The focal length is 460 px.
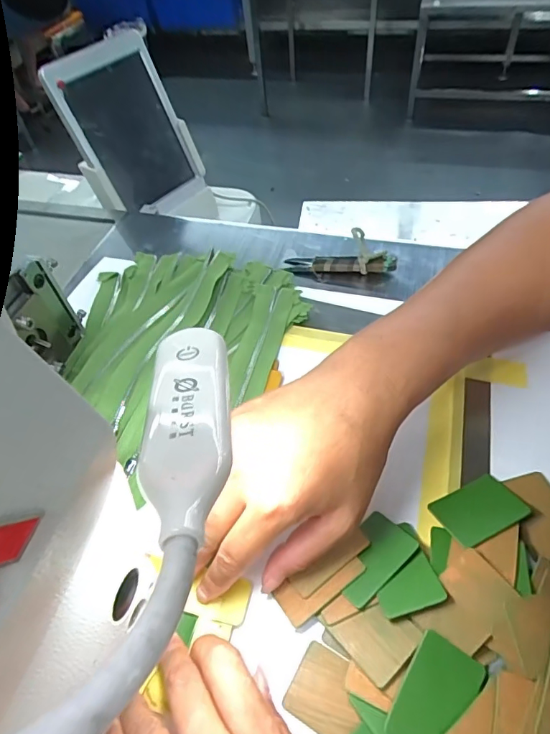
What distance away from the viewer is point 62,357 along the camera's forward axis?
339mm

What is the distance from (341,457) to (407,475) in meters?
0.109

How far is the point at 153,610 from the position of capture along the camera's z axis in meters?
0.097

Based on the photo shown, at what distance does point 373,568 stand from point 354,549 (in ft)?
0.048

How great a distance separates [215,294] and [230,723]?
0.980 ft

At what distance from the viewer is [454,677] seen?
229 mm

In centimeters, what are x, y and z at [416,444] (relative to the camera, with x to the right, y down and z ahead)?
(10.0, 5.4, 32.4)

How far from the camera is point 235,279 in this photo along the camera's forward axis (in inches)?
16.64

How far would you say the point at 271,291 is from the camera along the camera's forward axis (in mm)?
415

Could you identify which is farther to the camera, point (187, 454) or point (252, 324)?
point (252, 324)

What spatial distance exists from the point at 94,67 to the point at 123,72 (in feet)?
0.121

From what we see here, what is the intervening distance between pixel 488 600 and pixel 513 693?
0.132 feet

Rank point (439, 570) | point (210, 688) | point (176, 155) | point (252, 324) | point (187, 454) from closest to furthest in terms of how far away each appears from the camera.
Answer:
point (187, 454), point (210, 688), point (439, 570), point (252, 324), point (176, 155)

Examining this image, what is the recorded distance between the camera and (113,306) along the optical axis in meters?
0.445

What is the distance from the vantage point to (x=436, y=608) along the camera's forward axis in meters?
0.246

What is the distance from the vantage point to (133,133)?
62.0 centimetres

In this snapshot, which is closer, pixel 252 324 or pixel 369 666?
pixel 369 666

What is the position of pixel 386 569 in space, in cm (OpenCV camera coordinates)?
(6.4, 11.6, 26.3)

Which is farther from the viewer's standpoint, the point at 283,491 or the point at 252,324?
the point at 252,324

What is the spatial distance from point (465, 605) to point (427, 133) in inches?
99.14

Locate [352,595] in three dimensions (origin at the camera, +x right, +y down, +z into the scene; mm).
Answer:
(43, 128, 257)

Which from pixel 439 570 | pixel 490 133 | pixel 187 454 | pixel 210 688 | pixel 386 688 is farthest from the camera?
pixel 490 133

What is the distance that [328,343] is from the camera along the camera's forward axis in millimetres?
389
